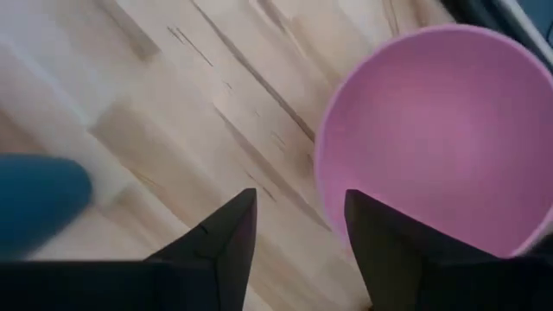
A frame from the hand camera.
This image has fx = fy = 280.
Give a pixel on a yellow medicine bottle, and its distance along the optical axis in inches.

Not in this picture.

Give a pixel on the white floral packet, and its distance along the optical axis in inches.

No white floral packet in view.

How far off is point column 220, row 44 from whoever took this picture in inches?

8.6

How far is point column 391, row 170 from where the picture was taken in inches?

9.2

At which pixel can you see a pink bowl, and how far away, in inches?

column 432, row 139, 9.0 inches

